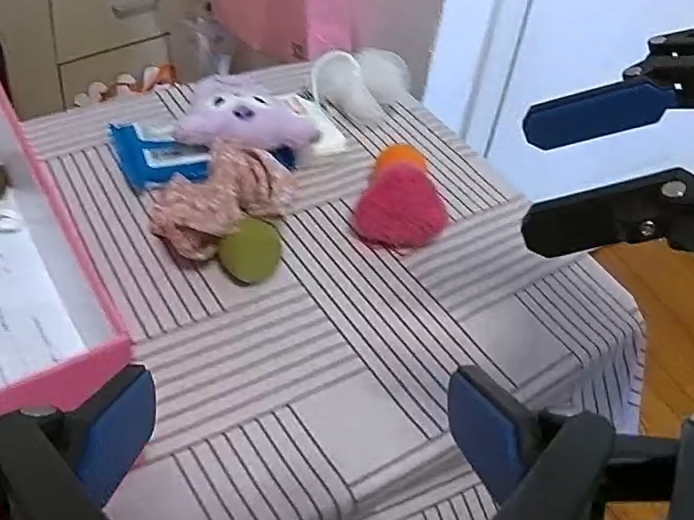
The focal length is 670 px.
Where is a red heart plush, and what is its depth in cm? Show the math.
Location: (398, 206)
Edges: (385, 247), (426, 162)
Apparent size = √((426 - 385)² + (247 - 162)²) = 94 px
True size ≈ 6.5 cm
Distance = focal length × true size / apparent size = 670 × 6.5 / 94 = 46.3 cm
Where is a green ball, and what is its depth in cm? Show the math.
Location: (249, 251)
Edges: (226, 274), (278, 231)
Apparent size = √((278 - 226)² + (274 - 231)²) = 67 px
True size ≈ 4.2 cm
Distance = focal length × true size / apparent size = 670 × 4.2 / 67 = 42.0 cm
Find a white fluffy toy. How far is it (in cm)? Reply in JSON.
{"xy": [362, 77], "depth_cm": 56.0}
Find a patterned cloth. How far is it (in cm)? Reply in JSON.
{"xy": [216, 202], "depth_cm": 38.3}
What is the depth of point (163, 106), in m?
0.567
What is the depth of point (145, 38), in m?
1.322
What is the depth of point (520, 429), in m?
0.107
